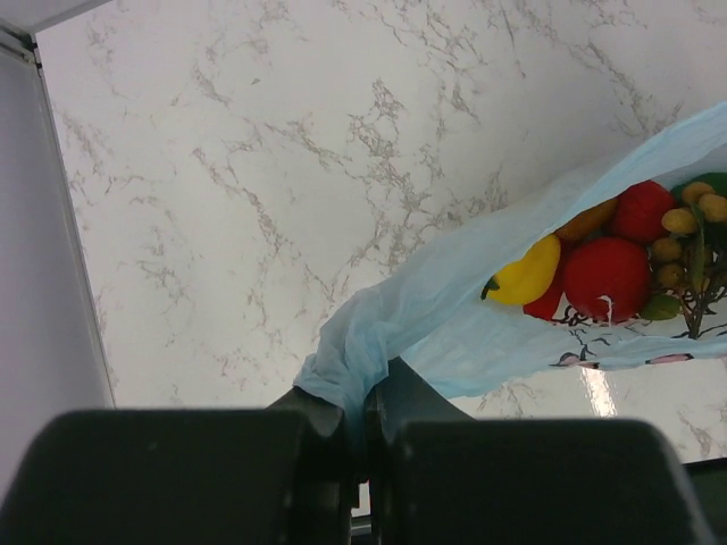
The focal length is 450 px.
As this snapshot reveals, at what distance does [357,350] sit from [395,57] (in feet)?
1.557

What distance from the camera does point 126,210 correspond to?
1.881ft

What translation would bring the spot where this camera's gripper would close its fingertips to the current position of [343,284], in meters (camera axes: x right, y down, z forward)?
(-0.029, -0.007, 0.368)

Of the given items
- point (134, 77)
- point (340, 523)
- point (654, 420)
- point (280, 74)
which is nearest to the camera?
point (340, 523)

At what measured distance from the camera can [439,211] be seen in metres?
0.496

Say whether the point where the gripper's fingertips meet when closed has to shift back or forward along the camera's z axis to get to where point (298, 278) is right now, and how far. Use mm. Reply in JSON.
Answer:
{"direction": "forward", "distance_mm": 379}

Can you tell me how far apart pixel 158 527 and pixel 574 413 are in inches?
20.23

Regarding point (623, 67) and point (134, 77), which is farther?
point (134, 77)

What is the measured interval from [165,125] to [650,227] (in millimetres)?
548

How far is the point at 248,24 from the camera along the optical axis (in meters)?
0.541

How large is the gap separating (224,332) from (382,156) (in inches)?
11.21

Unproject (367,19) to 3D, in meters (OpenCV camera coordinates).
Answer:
(-0.003, -0.295, 0.512)

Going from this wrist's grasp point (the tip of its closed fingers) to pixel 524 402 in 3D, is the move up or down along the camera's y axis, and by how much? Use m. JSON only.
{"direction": "down", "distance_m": 0.120}

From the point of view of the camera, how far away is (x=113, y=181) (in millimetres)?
578

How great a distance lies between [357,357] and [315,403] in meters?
0.029

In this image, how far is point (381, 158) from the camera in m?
0.509

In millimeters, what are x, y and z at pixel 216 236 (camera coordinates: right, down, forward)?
(-189, -46, 549)

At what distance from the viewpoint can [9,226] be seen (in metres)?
0.560

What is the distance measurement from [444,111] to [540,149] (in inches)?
4.39

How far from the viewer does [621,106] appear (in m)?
0.460

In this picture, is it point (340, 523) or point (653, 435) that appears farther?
point (340, 523)

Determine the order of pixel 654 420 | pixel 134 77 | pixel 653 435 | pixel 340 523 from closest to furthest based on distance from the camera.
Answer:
pixel 653 435 < pixel 340 523 < pixel 654 420 < pixel 134 77

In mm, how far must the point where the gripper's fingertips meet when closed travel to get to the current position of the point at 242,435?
117

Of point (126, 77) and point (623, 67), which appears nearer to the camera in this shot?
point (623, 67)

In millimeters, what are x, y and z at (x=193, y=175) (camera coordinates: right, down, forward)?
(-221, -123, 555)

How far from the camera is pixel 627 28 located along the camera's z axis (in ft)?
1.504

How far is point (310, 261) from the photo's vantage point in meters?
0.525
